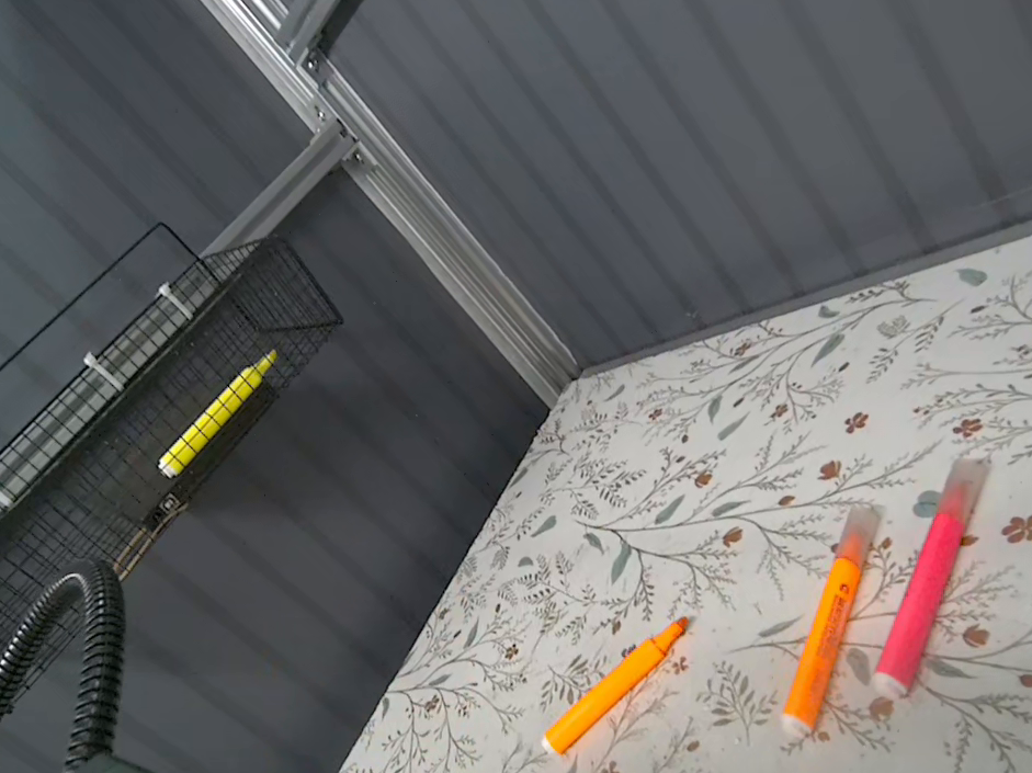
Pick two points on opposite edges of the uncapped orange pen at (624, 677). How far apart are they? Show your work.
Actual span ≈ 12.0 cm
Edge pixels: (549, 748), (688, 618)
Span in pixels = √((688 - 549)² + (748 - 618)²) = 190 px
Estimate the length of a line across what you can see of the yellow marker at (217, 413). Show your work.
Actual span ≈ 12.0 cm
Edge pixels: (163, 474), (274, 352)
Span in pixels = √((274 - 163)² + (474 - 352)²) = 165 px
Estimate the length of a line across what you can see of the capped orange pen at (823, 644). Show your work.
Actual span ≈ 13.2 cm
Edge pixels: (794, 733), (868, 507)
Span in pixels = √((868 - 794)² + (733 - 507)²) = 238 px
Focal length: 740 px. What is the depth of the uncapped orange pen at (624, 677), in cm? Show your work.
Depth = focal length · actual span / span in pixels = 740 · 12.0 / 190 = 46.7 cm
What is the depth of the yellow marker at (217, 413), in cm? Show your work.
Depth = focal length · actual span / span in pixels = 740 · 12.0 / 165 = 53.8 cm
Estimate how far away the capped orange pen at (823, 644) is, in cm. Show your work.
Depth = focal length · actual span / span in pixels = 740 · 13.2 / 238 = 41.0 cm
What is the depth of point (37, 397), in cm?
63.0
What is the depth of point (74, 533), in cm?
62.6
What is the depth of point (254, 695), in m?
0.698
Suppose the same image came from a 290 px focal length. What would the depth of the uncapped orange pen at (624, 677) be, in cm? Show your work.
Depth = focal length · actual span / span in pixels = 290 · 12.0 / 190 = 18.3 cm
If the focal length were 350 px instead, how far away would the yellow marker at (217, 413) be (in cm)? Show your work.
Depth = focal length · actual span / span in pixels = 350 · 12.0 / 165 = 25.5 cm
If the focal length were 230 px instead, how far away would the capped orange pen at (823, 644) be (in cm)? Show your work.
Depth = focal length · actual span / span in pixels = 230 · 13.2 / 238 = 12.8 cm
